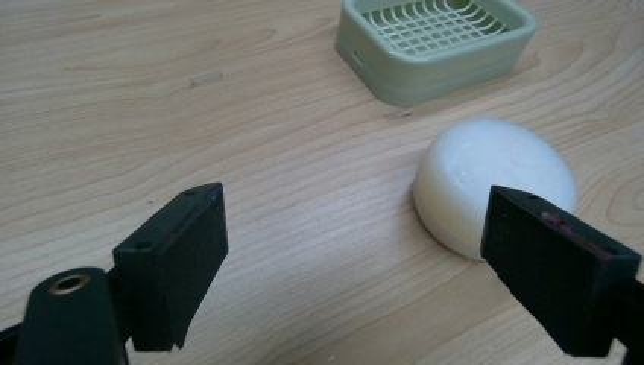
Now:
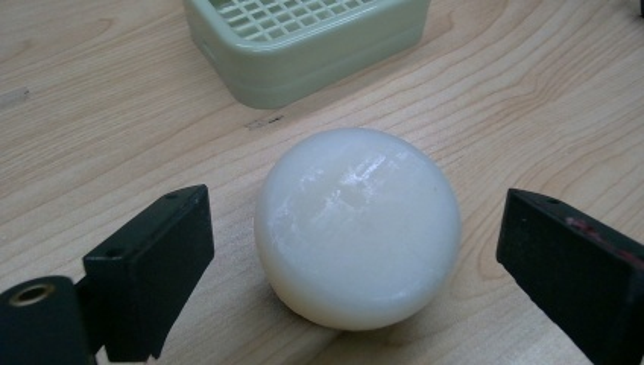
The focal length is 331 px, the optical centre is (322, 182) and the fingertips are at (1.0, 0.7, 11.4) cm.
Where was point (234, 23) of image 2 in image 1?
[389, 38]
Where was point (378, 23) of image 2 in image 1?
[493, 52]
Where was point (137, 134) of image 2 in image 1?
[304, 112]
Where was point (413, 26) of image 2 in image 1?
[513, 59]
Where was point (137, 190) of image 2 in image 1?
[310, 150]
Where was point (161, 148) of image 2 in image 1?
[323, 124]
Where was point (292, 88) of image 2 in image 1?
[422, 93]
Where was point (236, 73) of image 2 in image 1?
[385, 76]
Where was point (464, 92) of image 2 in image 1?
[551, 112]
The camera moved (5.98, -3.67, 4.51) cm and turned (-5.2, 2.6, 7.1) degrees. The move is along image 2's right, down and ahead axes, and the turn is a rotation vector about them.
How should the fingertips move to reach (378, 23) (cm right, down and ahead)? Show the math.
Match in image 1: (493, 52)
Lens distortion: small
With the camera's turn undone = (493, 52) rotated by (5.2, -2.6, -7.1) degrees = (462, -1)
Parallax in x = 462 - 378 = 84 px
Pixels from centre = 462 - 322 = 140 px
Depth = (focal length * move right - pixels from centre * move ahead) / parallax = (331 * 5.98 - 140 * 4.51) / 84 = (1979.38 - 631.4) / 84 = 1347.98 / 84 = 16.0 cm
Right of the camera = (x - centre x) * depth / focal length = (378 - 322) * 16.0 / 331 = 2.7 cm
Down from the camera = (y - centre y) * depth / focal length = (23 - 182) * 16.0 / 331 = -7.7 cm
From the fingertips = (right, down, depth) - fingertips = (2.7, -7.7, 16.0) - (1.0, 0.7, 11.4) = (1.7, -8.4, 4.6) cm
If I closed now, would that point be between the fingertips? no
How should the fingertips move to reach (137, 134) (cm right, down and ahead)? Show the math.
Match in image 1: (304, 112)
Lens distortion: small
With the camera's turn undone = (304, 112) rotated by (5.2, -2.6, -7.1) degrees = (278, 83)
Parallax in x = 278 - 137 = 141 px
Pixels from centre = 278 - 322 = -44 px
Depth = (focal length * move right - pixels from centre * move ahead) / parallax = (331 * 5.98 - (-44) * 4.51) / 141 = (1979.38 - (-198.44)) / 141 = 2177.82 / 141 = 15.4 cm
Right of the camera = (x - centre x) * depth / focal length = (137 - 322) * 15.4 / 331 = -8.6 cm
Down from the camera = (y - centre y) * depth / focal length = (134 - 182) * 15.4 / 331 = -2.2 cm
From the fingertips = (right, down, depth) - fingertips = (-8.6, -2.2, 15.4) - (1.0, 0.7, 11.4) = (-9.6, -2.9, 4.0) cm
If I closed now, would that point be between the fingertips? no
